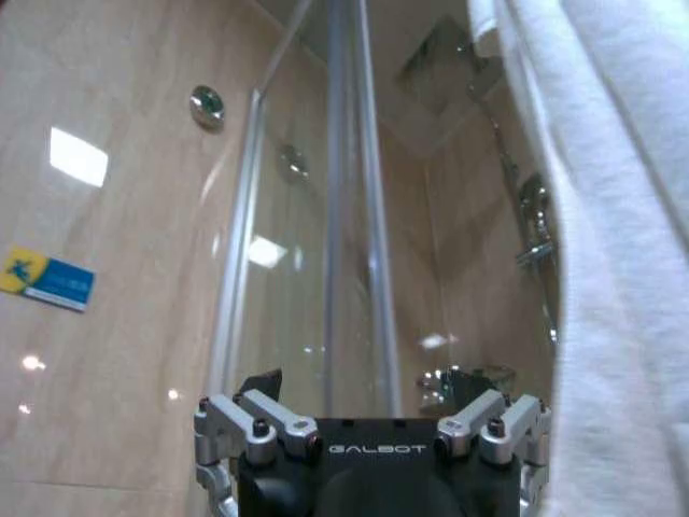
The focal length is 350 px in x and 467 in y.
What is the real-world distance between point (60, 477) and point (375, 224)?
55.7 centimetres

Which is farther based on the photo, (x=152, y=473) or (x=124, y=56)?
(x=124, y=56)

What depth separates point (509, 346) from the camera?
41.92 inches

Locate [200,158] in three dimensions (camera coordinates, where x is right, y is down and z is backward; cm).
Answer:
(-37.0, -19.0, -85.6)

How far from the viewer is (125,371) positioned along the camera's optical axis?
2.033 ft

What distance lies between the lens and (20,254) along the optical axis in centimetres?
58.1

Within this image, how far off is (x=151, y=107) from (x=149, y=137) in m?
0.068

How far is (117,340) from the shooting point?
2.057ft

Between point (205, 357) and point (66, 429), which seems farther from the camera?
point (205, 357)

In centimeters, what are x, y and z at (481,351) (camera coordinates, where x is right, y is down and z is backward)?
(42.3, 21.8, -112.8)

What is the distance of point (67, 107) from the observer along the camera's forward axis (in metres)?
0.704

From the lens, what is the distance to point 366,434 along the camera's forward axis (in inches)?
5.12

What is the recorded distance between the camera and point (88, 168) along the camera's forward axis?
0.691 m

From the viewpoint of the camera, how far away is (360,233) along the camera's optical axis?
0.479 meters

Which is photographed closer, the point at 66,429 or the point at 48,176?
the point at 66,429

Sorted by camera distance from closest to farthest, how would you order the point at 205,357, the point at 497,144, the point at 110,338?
the point at 110,338 < the point at 205,357 < the point at 497,144

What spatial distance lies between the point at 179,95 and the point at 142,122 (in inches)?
4.78

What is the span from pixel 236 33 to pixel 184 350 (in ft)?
2.541

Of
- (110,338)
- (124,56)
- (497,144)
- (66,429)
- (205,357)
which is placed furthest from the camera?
(497,144)

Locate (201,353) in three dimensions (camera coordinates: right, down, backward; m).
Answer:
(-0.308, 0.142, -0.715)

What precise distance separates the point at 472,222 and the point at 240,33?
900mm

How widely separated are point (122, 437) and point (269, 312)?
30.0cm

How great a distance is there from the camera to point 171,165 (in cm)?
80.2
